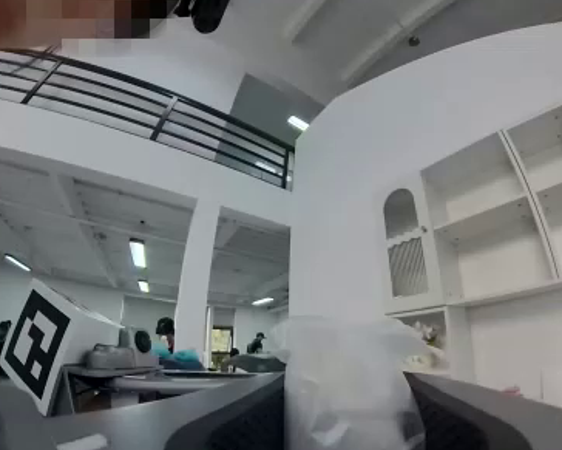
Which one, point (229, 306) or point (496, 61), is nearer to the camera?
point (496, 61)

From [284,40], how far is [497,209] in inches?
188.79

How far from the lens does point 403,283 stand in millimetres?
872

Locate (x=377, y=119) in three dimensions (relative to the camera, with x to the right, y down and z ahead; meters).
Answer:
(0.754, -0.898, 1.763)

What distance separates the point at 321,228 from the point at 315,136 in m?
1.250

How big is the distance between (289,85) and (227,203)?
2460mm

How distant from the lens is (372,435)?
2.69 inches

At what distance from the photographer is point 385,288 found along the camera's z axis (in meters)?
0.953

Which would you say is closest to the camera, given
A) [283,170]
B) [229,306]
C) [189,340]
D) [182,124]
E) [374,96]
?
[189,340]

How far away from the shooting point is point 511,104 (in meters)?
0.788

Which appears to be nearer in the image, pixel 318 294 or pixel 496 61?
pixel 496 61

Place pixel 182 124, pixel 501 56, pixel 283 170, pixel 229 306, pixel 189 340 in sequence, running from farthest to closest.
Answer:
pixel 229 306 → pixel 283 170 → pixel 182 124 → pixel 189 340 → pixel 501 56

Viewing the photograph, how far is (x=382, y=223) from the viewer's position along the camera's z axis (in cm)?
108.2

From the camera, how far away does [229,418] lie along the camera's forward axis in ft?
0.206

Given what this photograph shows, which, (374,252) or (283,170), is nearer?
(374,252)

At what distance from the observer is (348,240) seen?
166.3 cm

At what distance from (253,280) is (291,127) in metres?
3.198

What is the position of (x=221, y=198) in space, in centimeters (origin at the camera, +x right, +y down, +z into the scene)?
(-56.1, -24.8, 227.6)

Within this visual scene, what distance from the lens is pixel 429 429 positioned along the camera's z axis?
61 mm

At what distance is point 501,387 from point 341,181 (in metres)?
1.791

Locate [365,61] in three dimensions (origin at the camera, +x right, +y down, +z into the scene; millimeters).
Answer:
(1356, -3075, 3718)

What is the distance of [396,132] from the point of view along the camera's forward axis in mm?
1531

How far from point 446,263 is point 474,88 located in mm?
1147
